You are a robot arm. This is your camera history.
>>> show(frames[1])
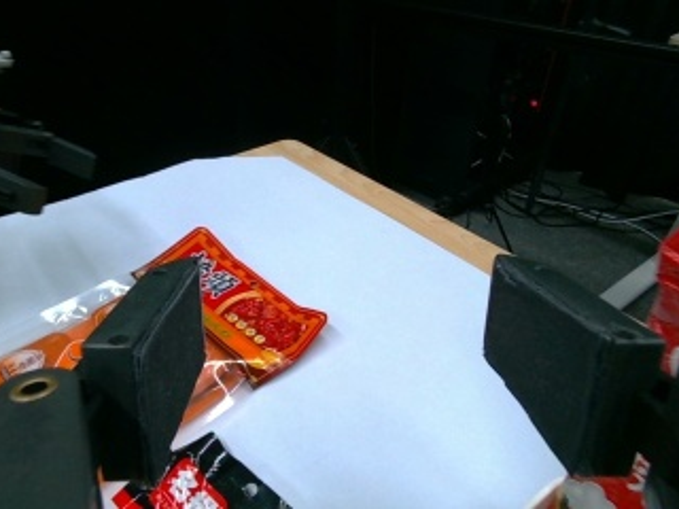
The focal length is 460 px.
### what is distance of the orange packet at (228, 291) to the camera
417 mm or so.

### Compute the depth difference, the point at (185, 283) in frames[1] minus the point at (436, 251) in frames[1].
Something like -411 mm.

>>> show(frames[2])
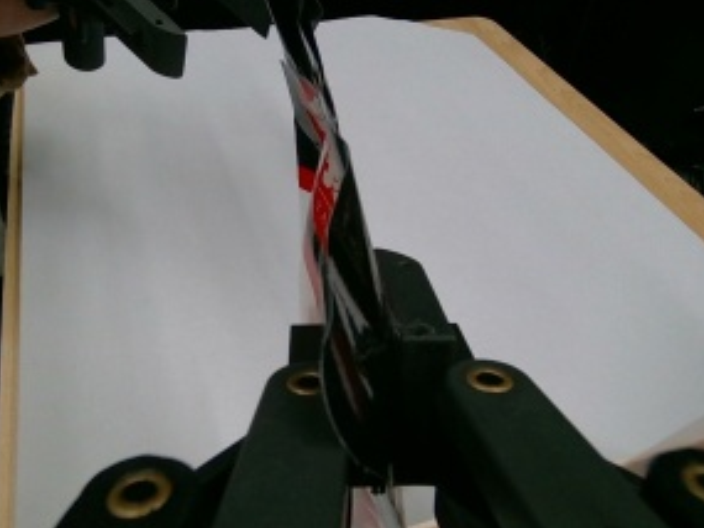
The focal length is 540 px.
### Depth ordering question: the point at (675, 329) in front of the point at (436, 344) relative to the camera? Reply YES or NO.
NO.

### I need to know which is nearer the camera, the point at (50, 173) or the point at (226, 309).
The closer one is the point at (226, 309).

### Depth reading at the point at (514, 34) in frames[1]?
The depth is 1089 mm.

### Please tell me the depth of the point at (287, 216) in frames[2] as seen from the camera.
Looks like 413 mm.

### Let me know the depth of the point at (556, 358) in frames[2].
Its depth is about 354 mm.

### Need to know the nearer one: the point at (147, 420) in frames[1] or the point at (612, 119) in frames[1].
I'd say the point at (147, 420) in frames[1].

